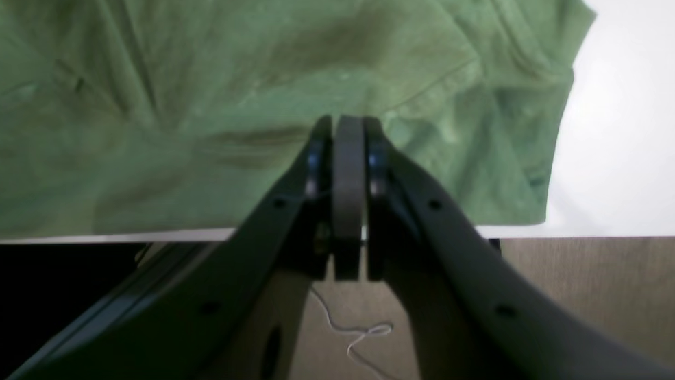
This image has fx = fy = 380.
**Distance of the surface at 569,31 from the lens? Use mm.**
roughly 144mm

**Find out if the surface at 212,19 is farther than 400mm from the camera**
no

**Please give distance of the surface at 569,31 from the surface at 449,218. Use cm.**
roughly 11.9cm

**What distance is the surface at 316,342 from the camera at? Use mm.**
roughly 1443mm

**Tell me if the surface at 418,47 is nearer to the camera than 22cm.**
yes

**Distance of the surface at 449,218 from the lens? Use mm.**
roughly 78mm

